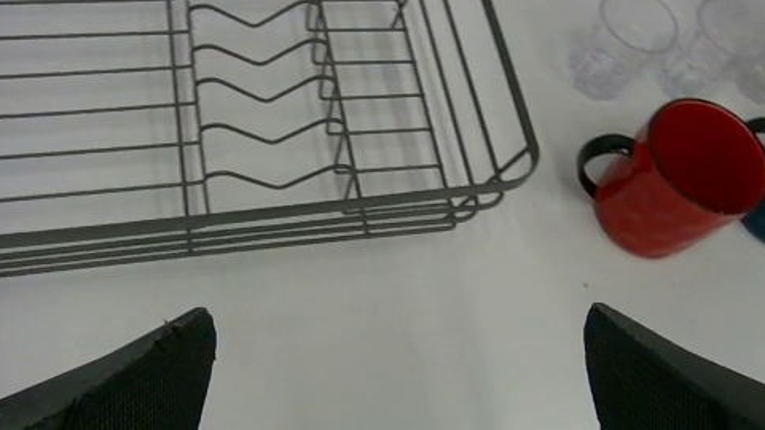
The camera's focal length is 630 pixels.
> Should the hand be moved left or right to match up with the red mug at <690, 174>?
right
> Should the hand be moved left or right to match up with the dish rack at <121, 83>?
left
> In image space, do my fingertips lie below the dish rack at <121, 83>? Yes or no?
yes
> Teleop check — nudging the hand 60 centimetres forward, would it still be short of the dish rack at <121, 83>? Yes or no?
no
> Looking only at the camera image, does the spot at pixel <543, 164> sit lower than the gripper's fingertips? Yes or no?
no
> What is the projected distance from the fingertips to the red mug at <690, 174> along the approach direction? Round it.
25 centimetres
